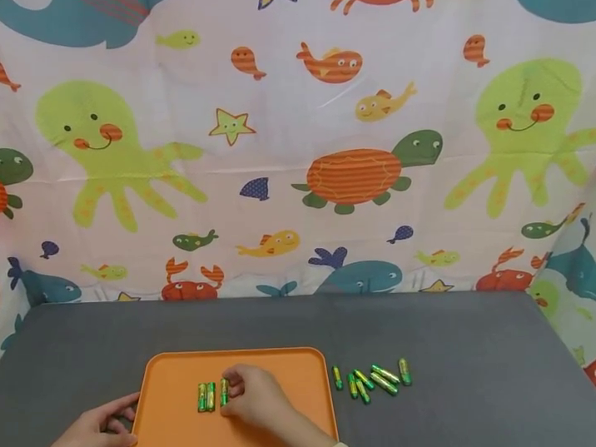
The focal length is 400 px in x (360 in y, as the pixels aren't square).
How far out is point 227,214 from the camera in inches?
27.02

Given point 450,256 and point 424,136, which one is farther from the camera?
point 450,256

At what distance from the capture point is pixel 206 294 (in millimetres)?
805

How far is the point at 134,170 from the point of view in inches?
24.45

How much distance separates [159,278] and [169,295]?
5.6 cm

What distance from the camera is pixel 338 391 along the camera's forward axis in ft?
2.114

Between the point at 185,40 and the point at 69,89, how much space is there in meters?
0.181

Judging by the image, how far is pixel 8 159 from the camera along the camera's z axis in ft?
1.950

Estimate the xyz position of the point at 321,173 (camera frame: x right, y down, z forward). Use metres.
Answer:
(0.036, -0.087, 0.645)

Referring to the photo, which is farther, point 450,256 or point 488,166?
point 450,256

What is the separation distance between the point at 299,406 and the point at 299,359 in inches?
3.52

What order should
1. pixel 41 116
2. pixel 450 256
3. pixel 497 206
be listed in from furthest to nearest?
pixel 450 256 > pixel 497 206 > pixel 41 116

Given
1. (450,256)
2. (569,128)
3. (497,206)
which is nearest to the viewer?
(569,128)

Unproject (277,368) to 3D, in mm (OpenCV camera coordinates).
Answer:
(-35, 272, 668)

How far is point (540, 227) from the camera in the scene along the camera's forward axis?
0.746 meters

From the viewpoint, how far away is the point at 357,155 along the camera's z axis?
63.0cm

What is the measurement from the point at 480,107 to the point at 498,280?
1.340 feet

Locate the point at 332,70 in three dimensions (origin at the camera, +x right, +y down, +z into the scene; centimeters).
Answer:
(4.4, -22.1, 54.3)

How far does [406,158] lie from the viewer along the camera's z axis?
0.636 m

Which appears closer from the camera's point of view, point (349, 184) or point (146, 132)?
point (146, 132)

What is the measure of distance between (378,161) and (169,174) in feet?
1.076

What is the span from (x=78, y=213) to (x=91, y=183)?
78 millimetres

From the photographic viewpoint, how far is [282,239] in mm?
725
